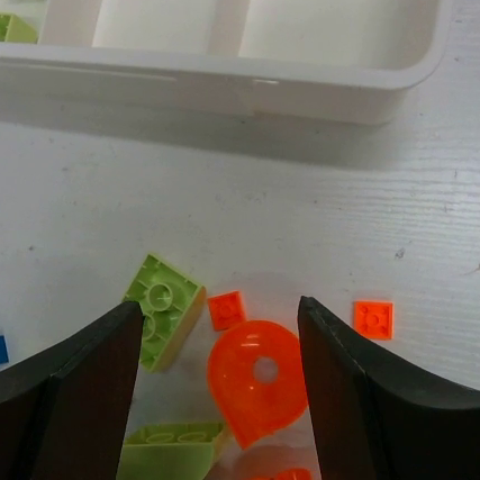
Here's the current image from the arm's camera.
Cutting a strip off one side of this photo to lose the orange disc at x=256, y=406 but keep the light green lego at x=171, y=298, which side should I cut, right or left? Right
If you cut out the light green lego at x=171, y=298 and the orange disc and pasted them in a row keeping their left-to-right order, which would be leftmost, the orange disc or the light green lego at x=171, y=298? The light green lego
